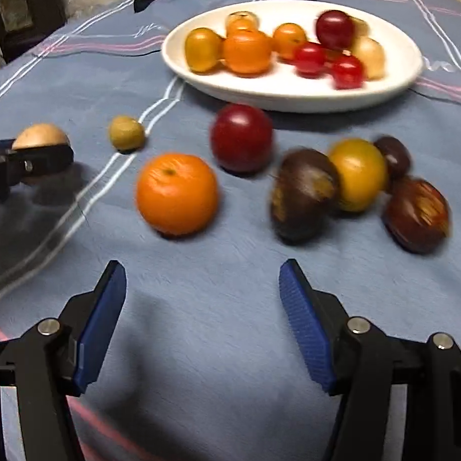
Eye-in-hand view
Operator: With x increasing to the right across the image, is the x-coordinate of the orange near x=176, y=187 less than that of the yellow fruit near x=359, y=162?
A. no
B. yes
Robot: B
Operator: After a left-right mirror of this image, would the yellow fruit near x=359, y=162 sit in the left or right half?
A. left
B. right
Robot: A
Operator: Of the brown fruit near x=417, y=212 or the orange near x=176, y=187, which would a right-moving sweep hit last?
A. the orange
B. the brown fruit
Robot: B
